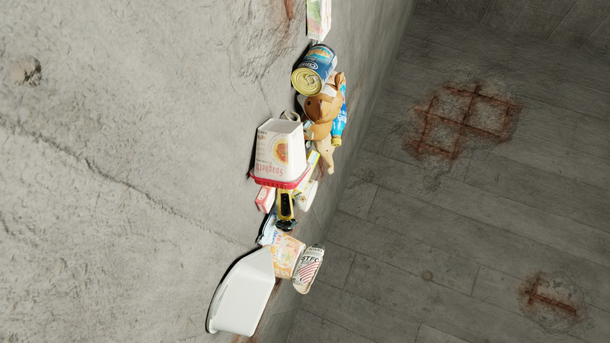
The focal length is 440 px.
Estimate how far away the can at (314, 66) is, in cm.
101.7
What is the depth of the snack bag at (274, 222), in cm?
123.7
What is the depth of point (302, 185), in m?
1.317
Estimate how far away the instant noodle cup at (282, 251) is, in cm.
134.8
